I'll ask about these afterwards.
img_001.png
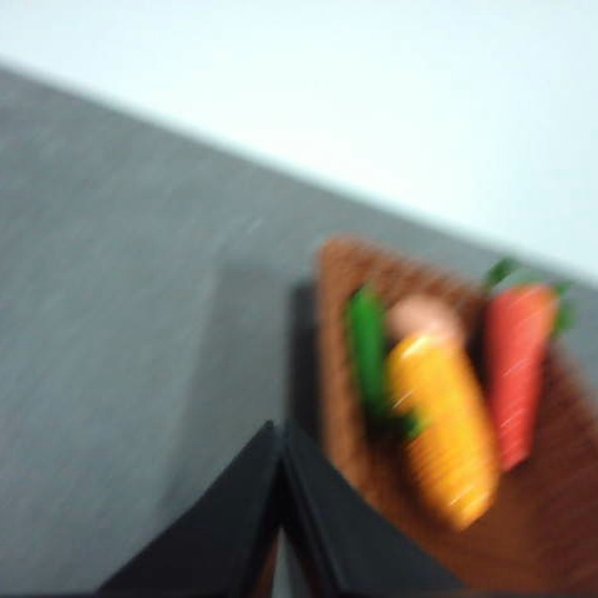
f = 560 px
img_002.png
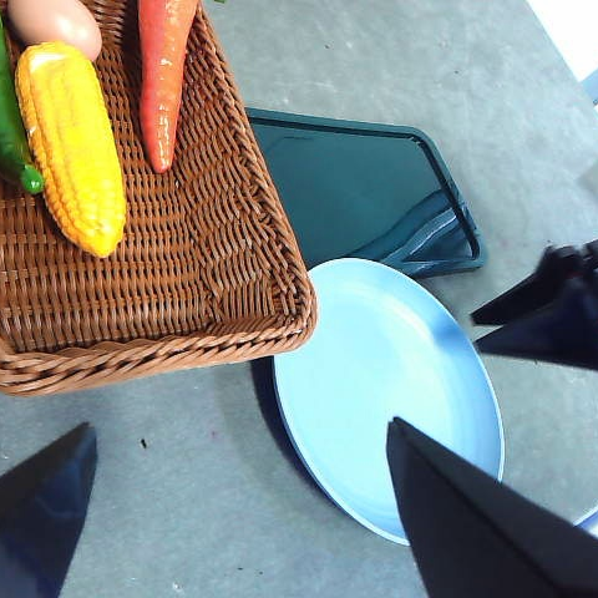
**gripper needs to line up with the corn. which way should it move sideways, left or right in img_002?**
left

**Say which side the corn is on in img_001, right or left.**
right

